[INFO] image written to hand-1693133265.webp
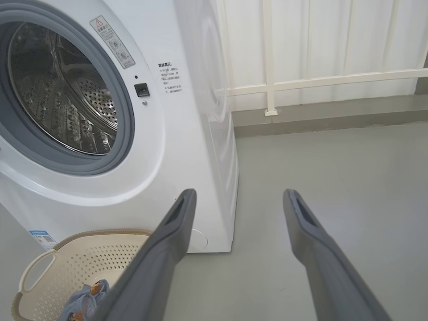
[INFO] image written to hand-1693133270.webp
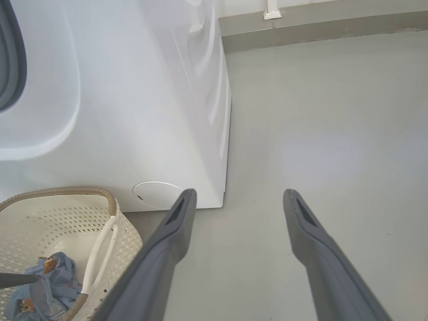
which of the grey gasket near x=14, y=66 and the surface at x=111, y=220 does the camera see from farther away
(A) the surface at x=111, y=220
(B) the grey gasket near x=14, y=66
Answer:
A
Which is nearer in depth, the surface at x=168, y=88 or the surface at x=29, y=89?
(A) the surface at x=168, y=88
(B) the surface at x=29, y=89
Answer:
A
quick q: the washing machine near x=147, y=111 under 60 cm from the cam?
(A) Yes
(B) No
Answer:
A
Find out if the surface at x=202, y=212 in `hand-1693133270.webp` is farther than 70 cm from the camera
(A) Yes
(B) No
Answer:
B
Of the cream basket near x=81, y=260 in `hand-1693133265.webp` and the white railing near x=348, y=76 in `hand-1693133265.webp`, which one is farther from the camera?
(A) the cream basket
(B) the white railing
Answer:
B
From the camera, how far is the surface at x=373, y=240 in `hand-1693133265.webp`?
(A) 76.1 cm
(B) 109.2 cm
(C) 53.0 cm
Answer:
C
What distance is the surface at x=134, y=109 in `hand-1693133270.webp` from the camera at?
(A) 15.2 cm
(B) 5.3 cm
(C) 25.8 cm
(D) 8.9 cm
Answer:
C
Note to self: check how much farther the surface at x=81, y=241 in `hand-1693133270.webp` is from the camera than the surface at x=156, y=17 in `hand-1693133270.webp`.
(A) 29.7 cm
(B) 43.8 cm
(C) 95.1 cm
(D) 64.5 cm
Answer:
A
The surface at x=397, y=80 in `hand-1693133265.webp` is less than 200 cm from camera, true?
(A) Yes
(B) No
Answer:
A
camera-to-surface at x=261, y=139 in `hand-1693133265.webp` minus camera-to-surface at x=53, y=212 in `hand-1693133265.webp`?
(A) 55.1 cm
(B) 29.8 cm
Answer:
A
